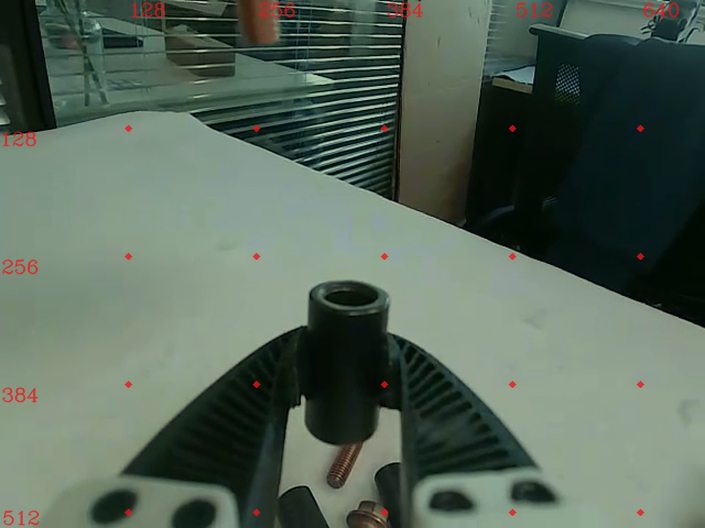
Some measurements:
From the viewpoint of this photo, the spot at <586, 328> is 381 mm away.
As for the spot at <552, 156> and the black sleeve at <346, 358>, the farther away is the spot at <552, 156>.
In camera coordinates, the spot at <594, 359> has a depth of 352 mm.
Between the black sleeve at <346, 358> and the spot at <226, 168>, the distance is 470 mm.
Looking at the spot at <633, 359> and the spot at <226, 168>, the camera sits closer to the spot at <633, 359>.
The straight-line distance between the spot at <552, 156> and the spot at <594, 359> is 356 mm.
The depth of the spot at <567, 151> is 608 mm.
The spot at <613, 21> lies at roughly 2005 mm from the camera.
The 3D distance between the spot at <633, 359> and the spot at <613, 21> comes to 2116 mm.
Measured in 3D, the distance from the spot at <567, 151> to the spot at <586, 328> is 304 mm.
